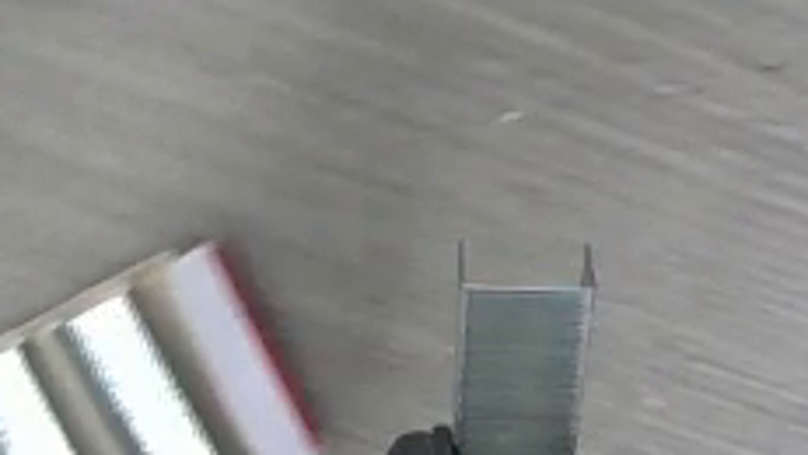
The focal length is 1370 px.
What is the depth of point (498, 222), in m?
0.23
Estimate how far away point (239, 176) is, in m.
0.22
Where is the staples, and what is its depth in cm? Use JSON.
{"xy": [526, 372], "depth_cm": 13.9}
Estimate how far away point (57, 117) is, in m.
0.21
